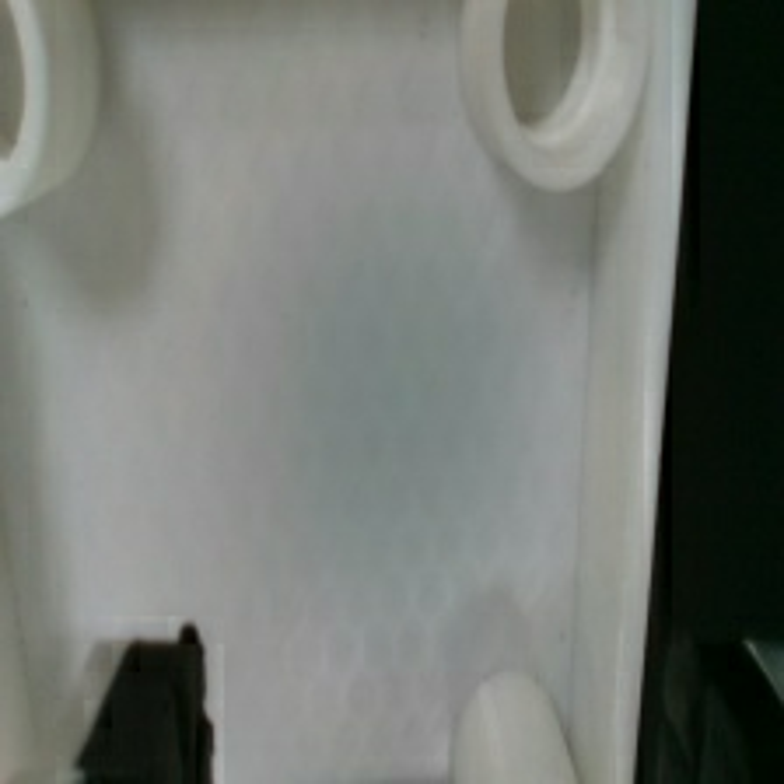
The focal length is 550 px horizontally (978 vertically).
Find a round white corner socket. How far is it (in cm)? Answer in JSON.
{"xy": [57, 50], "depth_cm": 11.1}
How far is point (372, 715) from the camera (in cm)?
16.0
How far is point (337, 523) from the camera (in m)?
0.149
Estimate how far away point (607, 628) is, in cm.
14.5
